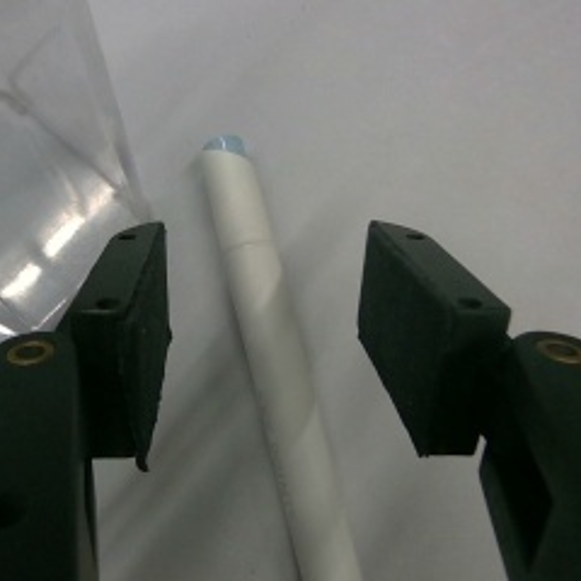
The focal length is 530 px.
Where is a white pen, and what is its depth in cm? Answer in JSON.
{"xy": [267, 352], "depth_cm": 11.6}
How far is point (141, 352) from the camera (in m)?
0.08
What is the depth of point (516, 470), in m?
0.07
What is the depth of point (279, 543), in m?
0.12
